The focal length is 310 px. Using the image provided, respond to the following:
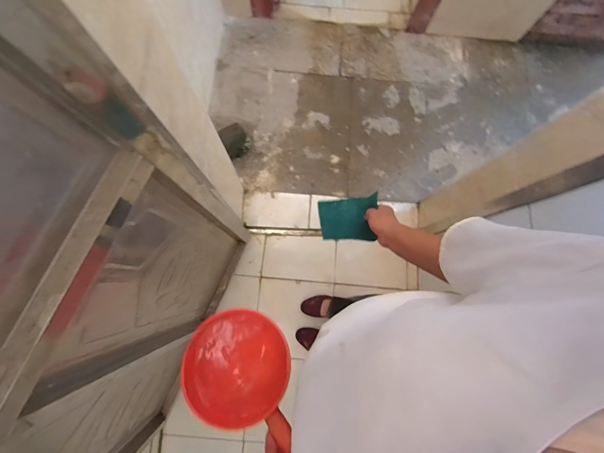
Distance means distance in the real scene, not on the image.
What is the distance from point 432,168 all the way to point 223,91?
993 mm

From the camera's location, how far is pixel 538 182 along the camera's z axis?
0.656 meters

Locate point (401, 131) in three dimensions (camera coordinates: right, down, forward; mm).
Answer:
(445, -427, 1370)

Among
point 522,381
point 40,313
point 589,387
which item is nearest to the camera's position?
point 589,387

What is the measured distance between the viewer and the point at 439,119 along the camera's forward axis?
4.578 feet

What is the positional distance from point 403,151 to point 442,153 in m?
0.175

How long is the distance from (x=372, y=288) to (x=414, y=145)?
0.654m

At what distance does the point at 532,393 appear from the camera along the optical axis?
16.5 centimetres

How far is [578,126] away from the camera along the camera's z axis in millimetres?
592

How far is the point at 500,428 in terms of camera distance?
0.169 m

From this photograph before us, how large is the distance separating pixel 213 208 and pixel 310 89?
0.963 metres

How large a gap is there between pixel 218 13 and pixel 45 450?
153.4 cm

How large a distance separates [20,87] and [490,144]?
157.2 centimetres

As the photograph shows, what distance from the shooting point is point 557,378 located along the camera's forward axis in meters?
0.159

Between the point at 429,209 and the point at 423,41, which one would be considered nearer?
the point at 429,209

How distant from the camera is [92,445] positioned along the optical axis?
25.76 inches

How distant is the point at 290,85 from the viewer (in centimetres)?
140.3

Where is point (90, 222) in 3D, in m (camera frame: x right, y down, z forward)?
(-0.230, -0.005, 0.338)

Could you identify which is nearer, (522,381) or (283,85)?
(522,381)

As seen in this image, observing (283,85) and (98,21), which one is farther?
(283,85)

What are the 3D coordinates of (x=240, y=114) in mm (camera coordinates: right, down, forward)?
(-271, -502, 1366)

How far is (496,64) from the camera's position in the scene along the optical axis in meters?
1.423

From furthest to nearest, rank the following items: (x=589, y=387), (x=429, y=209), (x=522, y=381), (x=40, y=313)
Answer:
(x=429, y=209)
(x=40, y=313)
(x=522, y=381)
(x=589, y=387)
